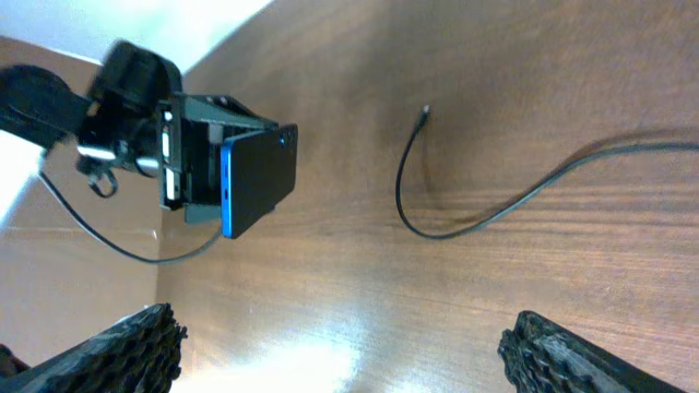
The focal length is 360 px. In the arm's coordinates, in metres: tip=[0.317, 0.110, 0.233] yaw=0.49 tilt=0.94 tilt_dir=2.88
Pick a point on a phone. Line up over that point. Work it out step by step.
Phone: pixel (258, 152)
Where the gripper would land: (575, 279)
Offset right in the image ≈ -0.179 m
Offset up in the image ≈ 0.099 m
Image right, in the arm's axes = (cos(yaw), sin(yaw)) = (cos(0.49), sin(0.49)) = (0.882, 0.471)
Image up, in the arm's axes = (-sin(yaw), cos(yaw)) = (-0.471, 0.882)
Move = offset right × image right + offset up × image up = -0.179 × (0.882, 0.471) + 0.099 × (-0.471, 0.882) = (-0.205, 0.003) m
Target = tip + move = (0.317, 0.110) + (-0.205, 0.003) = (0.112, 0.113) m
Length of the move = √((-0.205)² + 0.003²) = 0.205 m
Lined up before the move (within 0.02 m)? 0.205 ≥ 0.02, so no
